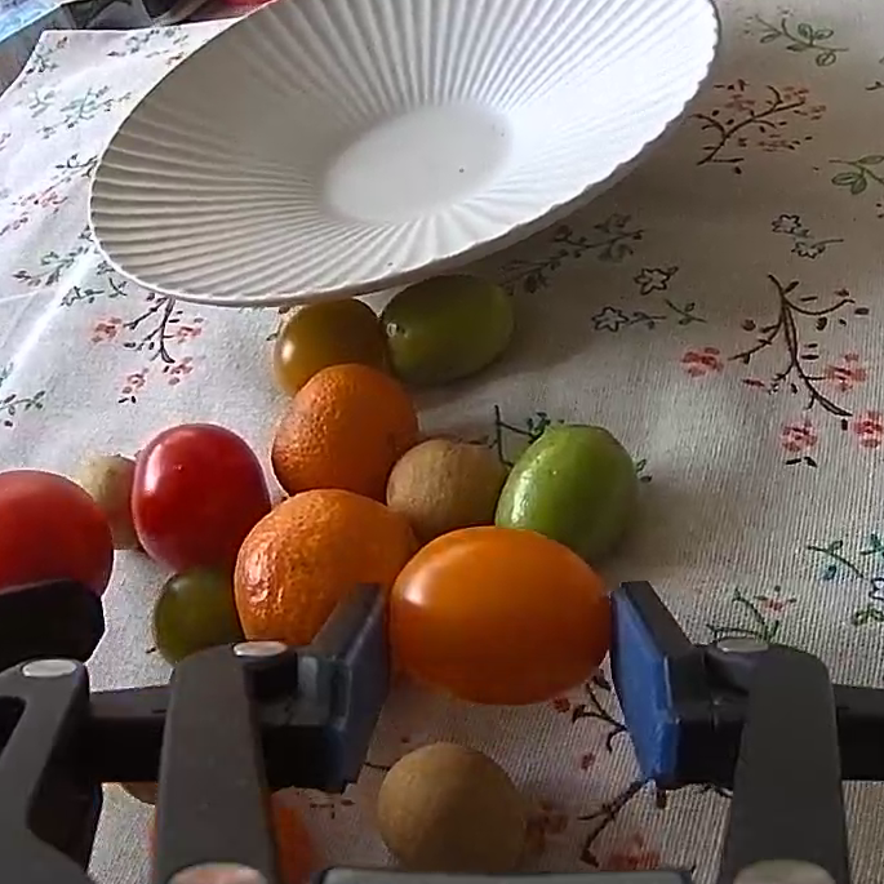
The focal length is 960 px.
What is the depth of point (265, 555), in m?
0.18
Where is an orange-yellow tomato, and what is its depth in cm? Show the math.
Position in the image: (502, 616)
Edge pixels: (500, 528), (500, 703)
Apparent size = 703 - 528 = 175 px
Actual size ≈ 2.6 cm
Distance from the camera = focal length * actual size / apparent size = 960 * 2.6 / 175 = 14.3 cm
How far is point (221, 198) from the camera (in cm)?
30.7
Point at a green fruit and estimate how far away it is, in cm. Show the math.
Position in the image: (573, 483)
Edge pixels: (516, 463), (632, 509)
Apparent size = sqrt((632 - 516)^2 + (509 - 463)^2) = 125 px
Actual size ≈ 2.6 cm
Distance from the camera = focal length * actual size / apparent size = 960 * 2.6 / 125 = 20.0 cm
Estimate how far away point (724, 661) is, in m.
0.10
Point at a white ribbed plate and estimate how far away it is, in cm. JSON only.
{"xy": [416, 110], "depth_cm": 34.2}
